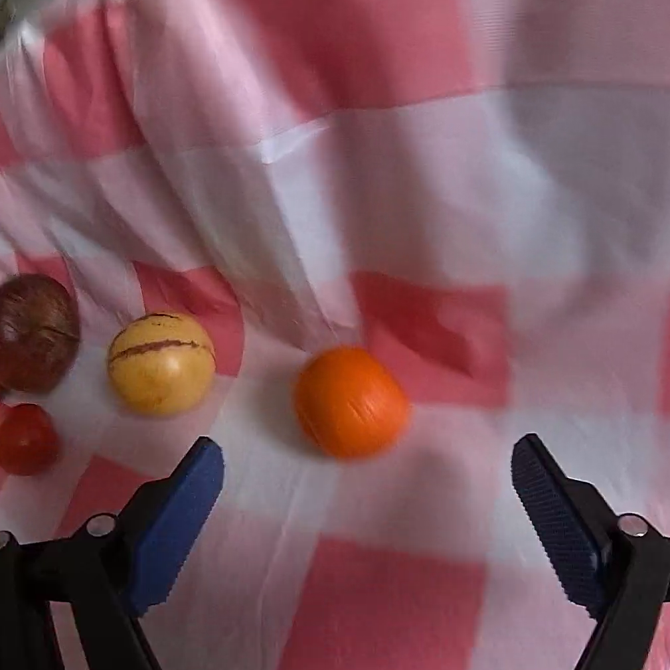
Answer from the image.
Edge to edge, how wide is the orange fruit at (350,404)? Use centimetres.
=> 3.8 centimetres
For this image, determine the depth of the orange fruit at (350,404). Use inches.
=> 4.9 inches
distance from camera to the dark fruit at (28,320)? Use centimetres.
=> 15.2 centimetres
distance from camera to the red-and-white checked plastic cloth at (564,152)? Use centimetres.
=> 8.7 centimetres
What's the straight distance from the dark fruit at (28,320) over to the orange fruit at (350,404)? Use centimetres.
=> 16.8 centimetres
